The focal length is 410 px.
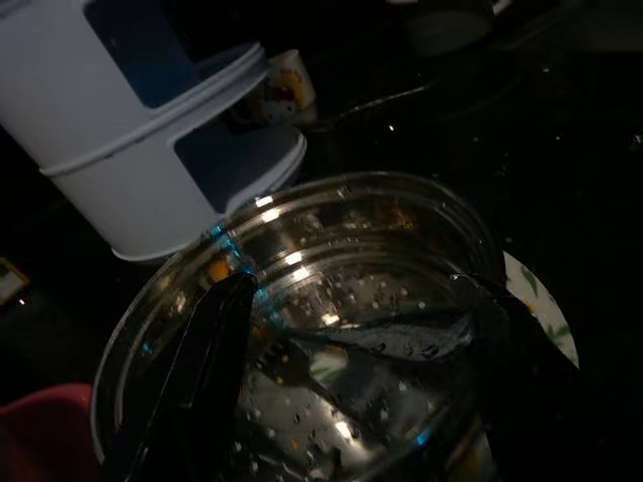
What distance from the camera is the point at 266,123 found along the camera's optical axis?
48.4 centimetres

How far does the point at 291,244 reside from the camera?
241 mm

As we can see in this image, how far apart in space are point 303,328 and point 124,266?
0.27m

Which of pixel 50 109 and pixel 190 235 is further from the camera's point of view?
pixel 190 235

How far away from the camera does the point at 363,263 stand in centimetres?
22.8

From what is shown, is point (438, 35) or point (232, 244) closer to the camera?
point (232, 244)

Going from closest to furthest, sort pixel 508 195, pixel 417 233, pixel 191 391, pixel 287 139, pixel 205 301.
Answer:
pixel 191 391 → pixel 205 301 → pixel 417 233 → pixel 508 195 → pixel 287 139

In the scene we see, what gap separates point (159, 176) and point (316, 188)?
0.15 meters

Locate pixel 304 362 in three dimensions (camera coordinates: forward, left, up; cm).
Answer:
(18.2, 0.9, -5.4)

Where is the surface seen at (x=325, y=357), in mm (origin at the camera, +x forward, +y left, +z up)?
(174, 0, -50)

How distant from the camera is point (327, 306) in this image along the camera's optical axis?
225 millimetres

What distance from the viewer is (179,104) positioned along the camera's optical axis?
0.30 metres

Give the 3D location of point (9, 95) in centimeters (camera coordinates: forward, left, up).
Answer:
(28.0, 21.8, 10.0)

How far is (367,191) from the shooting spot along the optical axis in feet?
0.72

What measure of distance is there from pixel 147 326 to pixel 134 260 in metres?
0.19

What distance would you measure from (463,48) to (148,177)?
1.278 feet

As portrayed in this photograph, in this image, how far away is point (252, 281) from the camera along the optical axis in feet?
0.35

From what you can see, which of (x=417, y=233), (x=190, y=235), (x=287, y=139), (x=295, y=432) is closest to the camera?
(x=295, y=432)

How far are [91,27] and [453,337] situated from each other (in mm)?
289

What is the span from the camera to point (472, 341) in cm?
9.4

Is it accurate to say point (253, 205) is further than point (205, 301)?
Yes

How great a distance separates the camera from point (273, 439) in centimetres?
15.9

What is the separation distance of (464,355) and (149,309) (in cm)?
16.4
